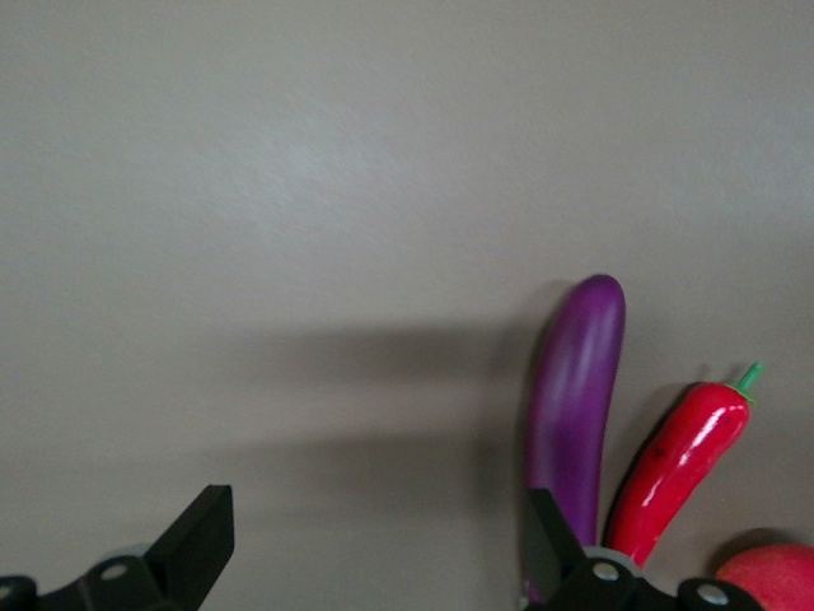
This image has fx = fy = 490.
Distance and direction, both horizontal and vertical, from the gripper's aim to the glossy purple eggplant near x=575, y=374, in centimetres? right 9.1 cm / up 2.4 cm
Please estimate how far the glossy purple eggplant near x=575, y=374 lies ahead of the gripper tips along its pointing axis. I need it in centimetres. ~7.9 cm
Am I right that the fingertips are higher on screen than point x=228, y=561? yep
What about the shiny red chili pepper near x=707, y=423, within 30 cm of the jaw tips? yep
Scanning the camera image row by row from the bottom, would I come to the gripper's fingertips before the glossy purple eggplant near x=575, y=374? yep
